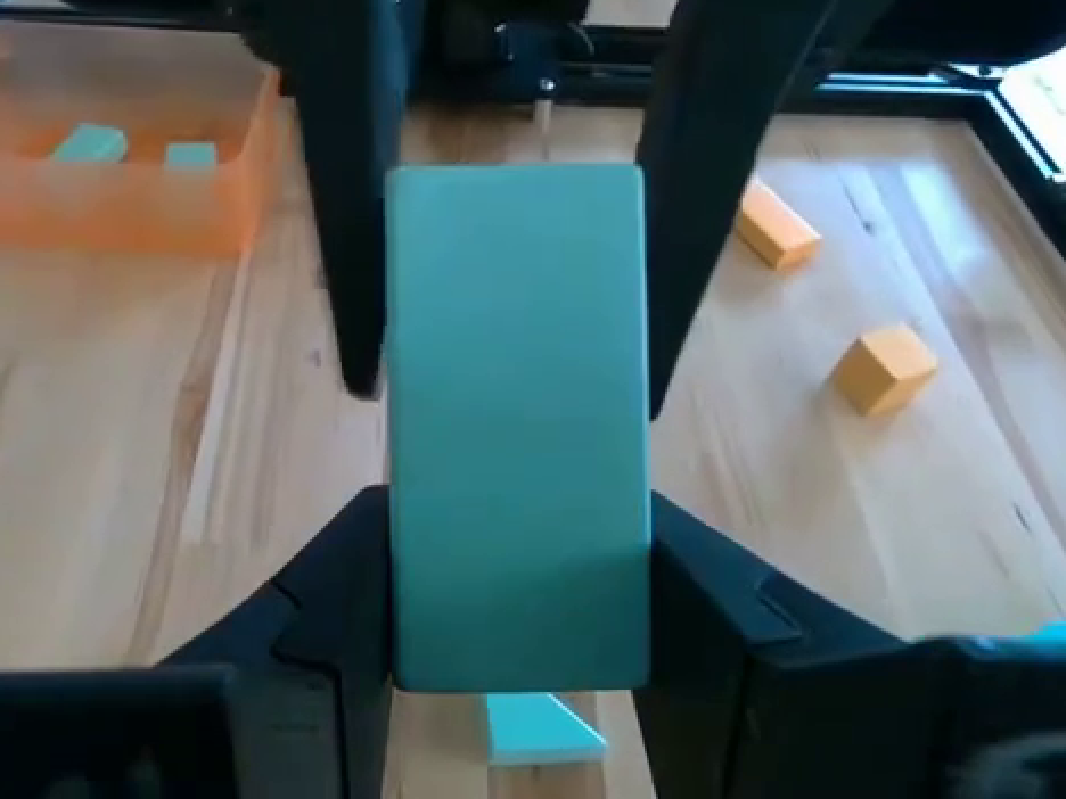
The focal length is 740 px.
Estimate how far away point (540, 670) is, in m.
0.084
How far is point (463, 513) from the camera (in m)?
0.084
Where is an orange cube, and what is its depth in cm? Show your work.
Location: (775, 233)
Endpoints: (752, 248), (790, 210)
Span in pixels = sqrt((790 - 752)^2 + (248 - 210)^2) = 54 px
Real span: about 3.3 cm
Depth = focal length * real span / span in pixels = 740 * 3.3 / 54 = 45.2 cm
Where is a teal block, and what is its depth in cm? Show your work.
Location: (518, 310)
Endpoints: (513, 167), (525, 690)
Span in pixels = sqrt((525 - 513)^2 + (690 - 167)^2) = 523 px
Real span: about 5.9 cm
Depth = focal length * real span / span in pixels = 740 * 5.9 / 523 = 8.3 cm
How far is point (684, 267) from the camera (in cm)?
10.6
